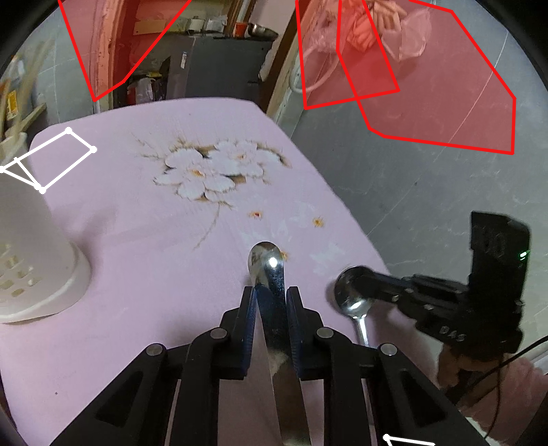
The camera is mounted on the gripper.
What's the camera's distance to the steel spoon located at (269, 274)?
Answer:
12.2 cm
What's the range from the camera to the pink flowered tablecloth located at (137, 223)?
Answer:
17.2 cm
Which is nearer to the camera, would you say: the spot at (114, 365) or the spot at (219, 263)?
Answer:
the spot at (114, 365)
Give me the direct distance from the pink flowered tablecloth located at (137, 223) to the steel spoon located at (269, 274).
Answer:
14.1 cm
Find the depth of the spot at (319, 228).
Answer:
23.4 cm
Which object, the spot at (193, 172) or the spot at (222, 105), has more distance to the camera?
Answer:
the spot at (222, 105)
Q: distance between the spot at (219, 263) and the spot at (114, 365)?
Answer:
12.4 cm
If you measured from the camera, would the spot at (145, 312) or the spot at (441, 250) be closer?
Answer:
the spot at (145, 312)
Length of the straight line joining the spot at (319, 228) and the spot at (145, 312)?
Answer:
19.3 cm
